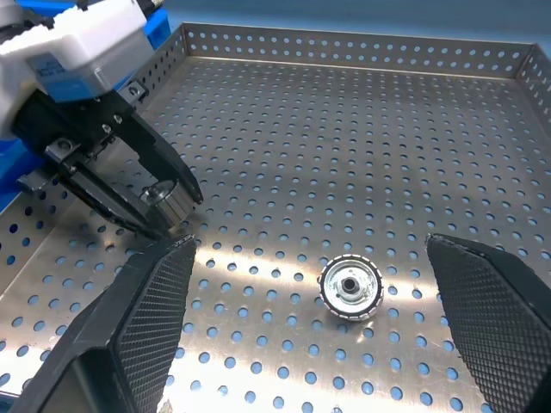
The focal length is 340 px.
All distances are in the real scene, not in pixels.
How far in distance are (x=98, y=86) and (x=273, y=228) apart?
0.158 metres

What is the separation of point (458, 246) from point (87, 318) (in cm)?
8.7

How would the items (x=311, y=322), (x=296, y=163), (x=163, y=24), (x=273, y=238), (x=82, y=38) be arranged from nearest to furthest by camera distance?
1. (x=82, y=38)
2. (x=311, y=322)
3. (x=273, y=238)
4. (x=296, y=163)
5. (x=163, y=24)

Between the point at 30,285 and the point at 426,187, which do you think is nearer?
the point at 30,285

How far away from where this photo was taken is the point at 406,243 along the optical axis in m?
0.256

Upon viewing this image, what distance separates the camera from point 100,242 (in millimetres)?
256

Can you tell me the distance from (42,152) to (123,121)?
5.1 cm

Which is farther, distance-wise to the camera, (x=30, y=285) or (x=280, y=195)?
(x=280, y=195)

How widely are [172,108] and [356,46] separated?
0.237 meters

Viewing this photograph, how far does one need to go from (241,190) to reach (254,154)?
5.0 centimetres

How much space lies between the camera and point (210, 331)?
21.3cm

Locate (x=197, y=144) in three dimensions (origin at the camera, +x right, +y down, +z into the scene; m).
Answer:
(-0.072, -0.062, 0.339)

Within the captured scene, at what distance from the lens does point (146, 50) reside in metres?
0.166

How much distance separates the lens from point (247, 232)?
26.4 centimetres

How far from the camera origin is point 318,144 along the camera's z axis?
13.32 inches

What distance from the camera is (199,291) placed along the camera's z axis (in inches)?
9.08

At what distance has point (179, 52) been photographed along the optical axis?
1.460 ft

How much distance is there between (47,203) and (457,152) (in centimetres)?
36.2

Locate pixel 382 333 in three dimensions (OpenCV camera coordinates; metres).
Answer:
(0.070, 0.079, 0.211)

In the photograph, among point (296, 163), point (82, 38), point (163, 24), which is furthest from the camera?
point (163, 24)

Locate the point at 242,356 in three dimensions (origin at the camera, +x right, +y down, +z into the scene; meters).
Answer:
(-0.017, 0.090, 0.202)

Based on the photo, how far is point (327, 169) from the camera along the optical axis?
311 mm
